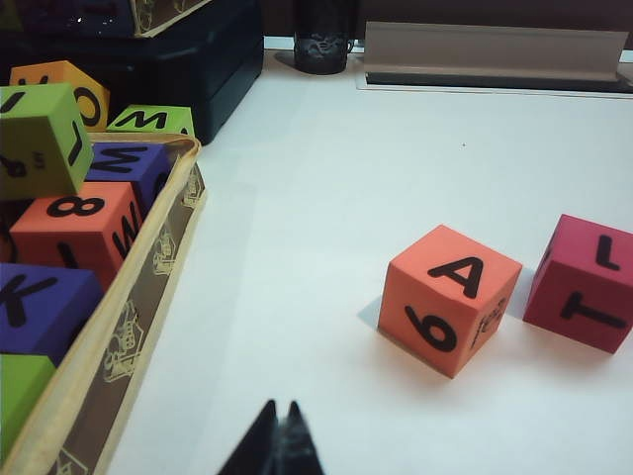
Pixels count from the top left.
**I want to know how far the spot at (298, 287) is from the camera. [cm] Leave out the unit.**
29.1

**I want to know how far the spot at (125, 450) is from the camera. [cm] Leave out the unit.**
20.6

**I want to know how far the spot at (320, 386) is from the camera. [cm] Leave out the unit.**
23.4

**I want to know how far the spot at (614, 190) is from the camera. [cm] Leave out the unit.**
39.3

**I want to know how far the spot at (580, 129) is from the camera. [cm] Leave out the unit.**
49.2

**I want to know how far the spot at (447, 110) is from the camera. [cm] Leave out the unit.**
52.6

